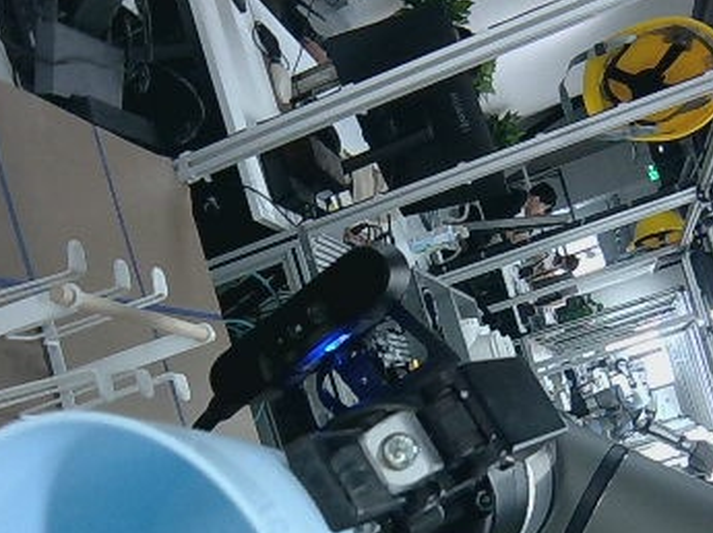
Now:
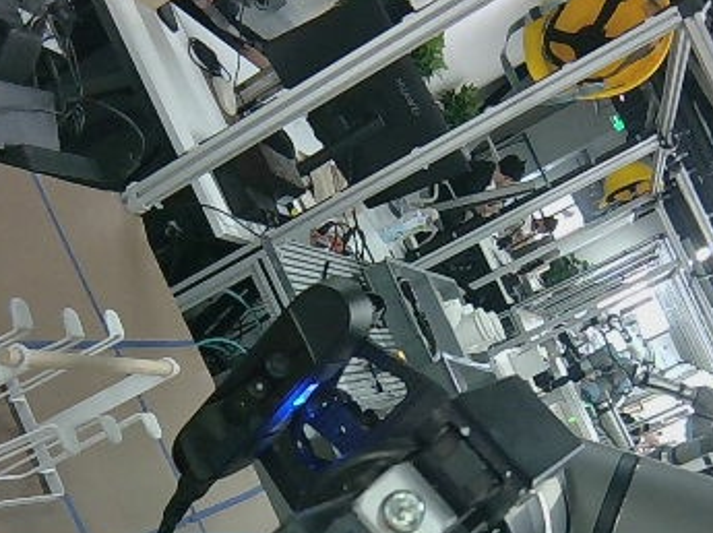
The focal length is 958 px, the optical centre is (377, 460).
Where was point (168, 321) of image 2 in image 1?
[200, 292]
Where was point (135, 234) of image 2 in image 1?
[181, 202]
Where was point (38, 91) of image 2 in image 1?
[110, 47]
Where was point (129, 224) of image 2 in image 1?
[177, 191]
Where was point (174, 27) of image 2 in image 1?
[242, 8]
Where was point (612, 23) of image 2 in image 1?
[672, 70]
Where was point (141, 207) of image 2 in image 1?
[190, 177]
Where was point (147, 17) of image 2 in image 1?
out of view
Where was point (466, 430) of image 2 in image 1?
moved
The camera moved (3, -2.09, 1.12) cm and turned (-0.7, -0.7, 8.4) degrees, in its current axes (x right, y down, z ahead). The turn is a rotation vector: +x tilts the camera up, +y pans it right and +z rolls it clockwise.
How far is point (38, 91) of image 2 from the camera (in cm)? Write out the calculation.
In image 1: (110, 47)
Lens distortion: small
Corrected for the turn = (110, 47) rotated by (0.7, 0.7, -8.4) degrees = (63, 77)
Shift in x = 63 − 38 = 25 px
Pixels from centre = 63 − 377 = -314 px
Depth = (focal length × move right − pixels from centre × move ahead) / shift = (958 × 3 − (-314) × 1.12) / 25 = (2874 − (-351.68)) / 25 = 3225.68 / 25 = 129.0 cm
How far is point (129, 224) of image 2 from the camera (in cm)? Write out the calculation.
In image 1: (177, 191)
Lens distortion: small
Corrected for the turn = (177, 191) rotated by (0.7, 0.7, -8.4) degrees = (151, 210)
Shift in x = 151 − 129 = 22 px
Pixels from centre = 151 − 377 = -226 px
Depth = (focal length × move right − pixels from centre × move ahead) / shift = (958 × 3 − (-226) × 1.12) / 22 = (2874 − (-253.12)) / 22 = 3127.12 / 22 = 142.1 cm
